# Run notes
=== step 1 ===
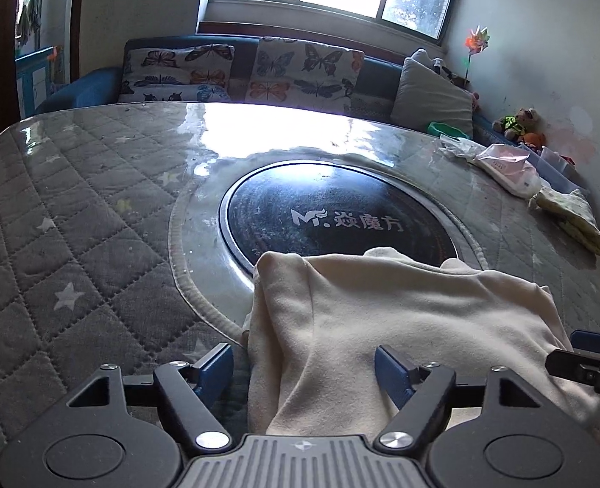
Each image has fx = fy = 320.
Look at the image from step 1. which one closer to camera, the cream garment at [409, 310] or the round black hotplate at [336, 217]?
the cream garment

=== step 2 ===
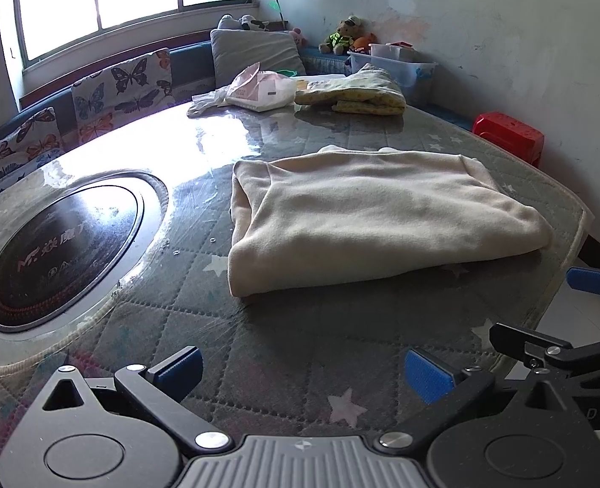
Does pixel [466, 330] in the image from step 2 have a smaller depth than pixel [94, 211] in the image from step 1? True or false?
true

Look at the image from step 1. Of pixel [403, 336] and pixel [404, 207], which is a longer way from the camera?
pixel [404, 207]

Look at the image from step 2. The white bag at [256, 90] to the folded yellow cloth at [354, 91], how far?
15.8 centimetres

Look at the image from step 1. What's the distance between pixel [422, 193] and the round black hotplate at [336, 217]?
15.1 centimetres

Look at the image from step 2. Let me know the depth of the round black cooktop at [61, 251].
26.5 centimetres

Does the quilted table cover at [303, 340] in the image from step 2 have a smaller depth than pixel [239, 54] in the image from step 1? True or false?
true

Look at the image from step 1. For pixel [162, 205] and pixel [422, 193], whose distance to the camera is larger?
pixel [422, 193]

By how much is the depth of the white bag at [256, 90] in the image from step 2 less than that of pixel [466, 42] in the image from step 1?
124.6 centimetres

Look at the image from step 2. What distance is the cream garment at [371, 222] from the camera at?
23.4 centimetres

